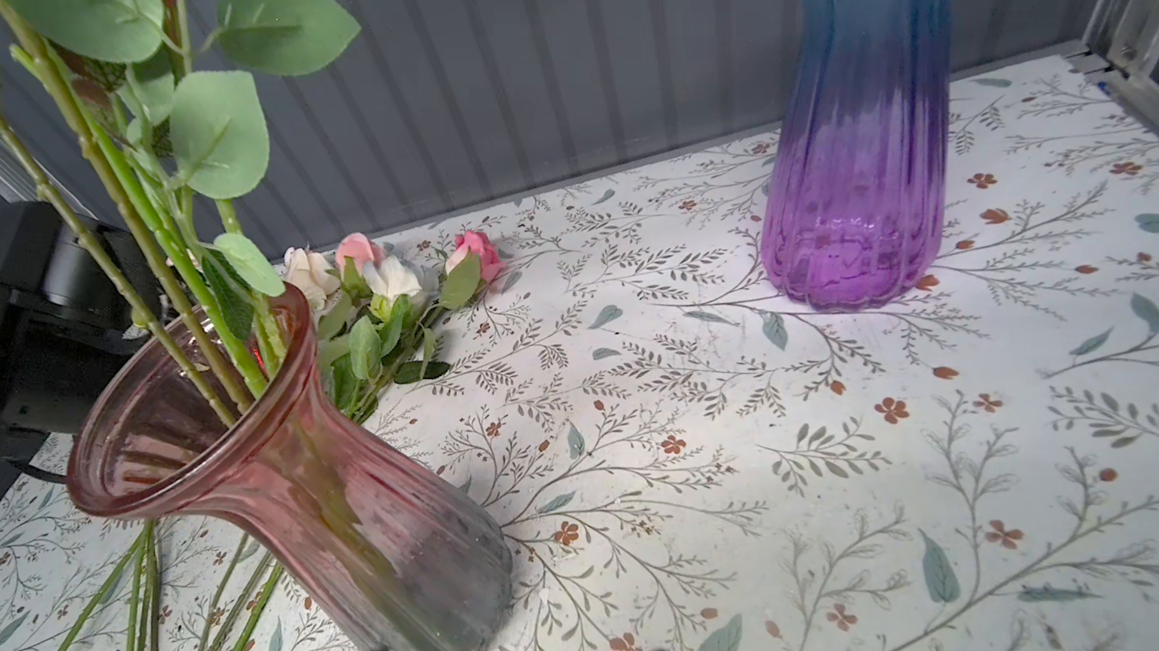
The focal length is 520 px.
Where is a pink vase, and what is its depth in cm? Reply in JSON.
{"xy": [382, 539], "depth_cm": 23.0}
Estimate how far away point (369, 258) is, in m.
0.508
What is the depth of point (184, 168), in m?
0.163
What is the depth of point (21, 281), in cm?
29.2
